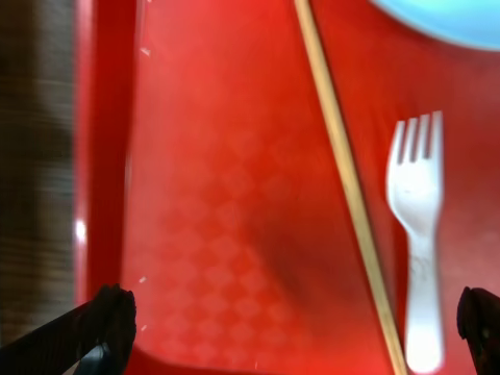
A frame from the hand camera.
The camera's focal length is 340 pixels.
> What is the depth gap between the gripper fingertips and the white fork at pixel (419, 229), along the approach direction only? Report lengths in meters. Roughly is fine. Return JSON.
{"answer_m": 0.07}
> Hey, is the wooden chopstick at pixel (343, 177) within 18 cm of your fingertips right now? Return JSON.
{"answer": true}
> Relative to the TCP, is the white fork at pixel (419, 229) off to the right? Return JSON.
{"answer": true}
